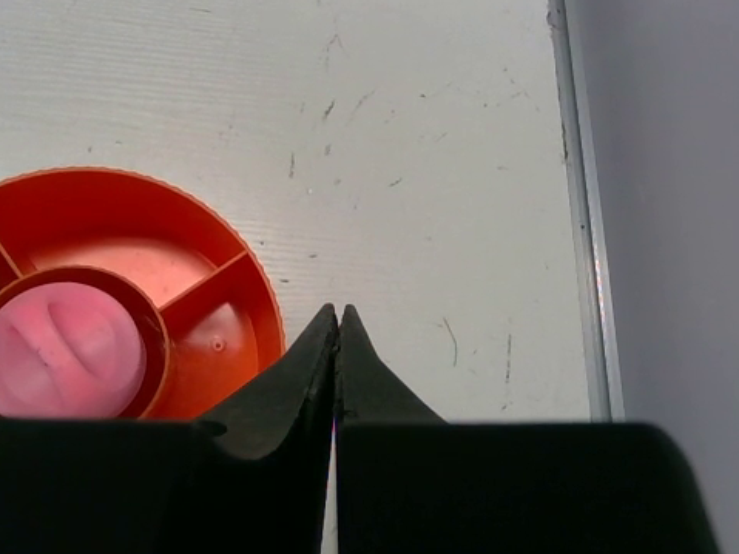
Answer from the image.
I need the actual distance from the spot at <469, 50> to the spot at <108, 152>, not the on-screen one. Report lengths in m. Return JSON.
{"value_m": 0.24}

I need the actual distance from the spot at <241, 81> to the spot at <605, 290>, not the on-screen one. Report lengths in m. Return JSON.
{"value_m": 0.28}

I need the actual distance from the spot at <321, 241> to the spot at <213, 56>, not the on-screen one. Report lengths in m. Return JSON.
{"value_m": 0.13}

Can you tell me which is farther away, the spot at <469, 50> or the spot at <321, 241>? Return JSON.
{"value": "spot at <469, 50>"}

Depth reading at the spot at <241, 81>? Report lengths in m. Return JSON.
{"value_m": 0.35}

Answer this for the image: the spot at <263, 338> closer to the camera than the spot at <108, 152>? Return JSON.
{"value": true}

Of the two, the spot at <605, 290> and the spot at <213, 56>, which one is farther back? Return JSON.
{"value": "spot at <605, 290>"}

